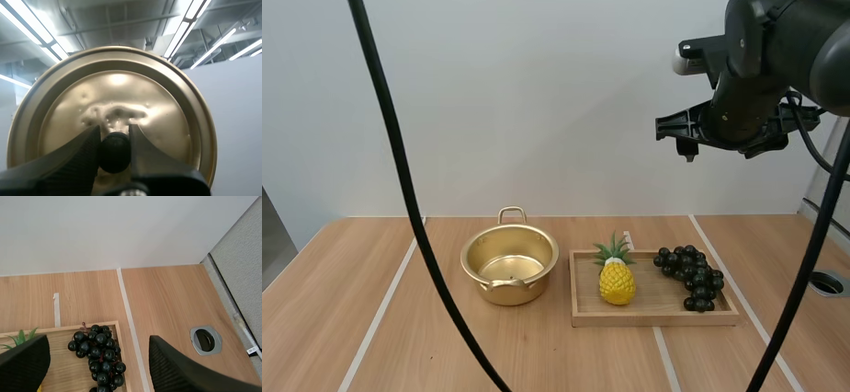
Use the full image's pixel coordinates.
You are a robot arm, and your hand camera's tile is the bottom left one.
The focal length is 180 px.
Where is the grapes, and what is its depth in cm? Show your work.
Location: (97, 358)
Endpoints: (83, 323), (113, 391)
Size in pixels = √((113 − 83)² + (391 − 323)²) = 74 px
Actual size ≈ 14.2 cm
Depth = focal length × actual size ÷ size in pixels = 180 × 14.2 ÷ 74 = 34.5 cm
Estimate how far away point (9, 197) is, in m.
0.267
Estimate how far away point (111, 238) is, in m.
0.385
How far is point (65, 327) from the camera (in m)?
0.369
